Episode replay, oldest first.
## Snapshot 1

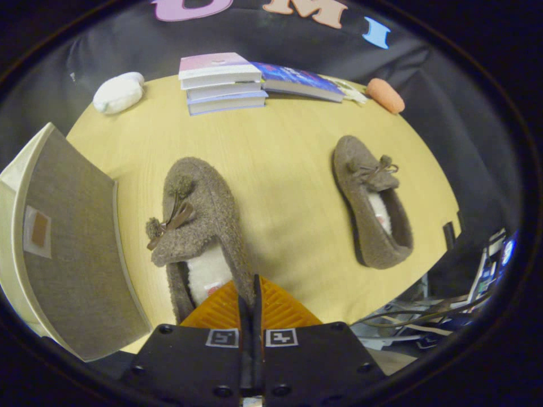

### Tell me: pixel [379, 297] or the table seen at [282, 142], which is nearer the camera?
Pixel [379, 297].

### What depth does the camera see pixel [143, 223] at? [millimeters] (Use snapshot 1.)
Roughly 203 millimetres.

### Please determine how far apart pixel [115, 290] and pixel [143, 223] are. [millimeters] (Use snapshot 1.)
Roughly 111 millimetres.

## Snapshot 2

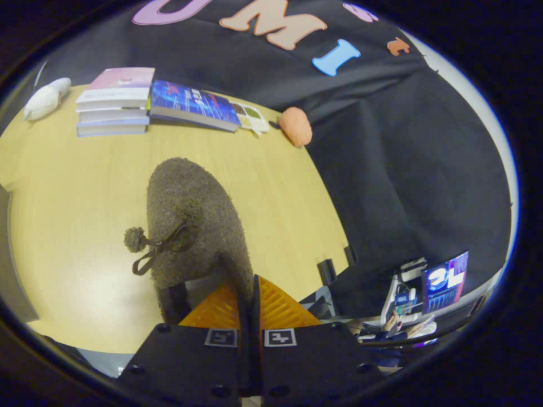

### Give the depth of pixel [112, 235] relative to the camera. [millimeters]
Roughly 197 millimetres.

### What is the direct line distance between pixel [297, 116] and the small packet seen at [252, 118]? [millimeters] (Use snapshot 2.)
Roughly 181 millimetres.

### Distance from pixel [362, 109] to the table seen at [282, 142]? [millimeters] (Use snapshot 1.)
Roughly 388 millimetres.

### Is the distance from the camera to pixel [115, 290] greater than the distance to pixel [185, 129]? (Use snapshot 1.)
No.

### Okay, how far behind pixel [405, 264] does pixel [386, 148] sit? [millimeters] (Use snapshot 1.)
Roughly 140 millimetres.

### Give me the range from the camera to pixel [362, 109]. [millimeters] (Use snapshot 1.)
Roughly 470 millimetres.

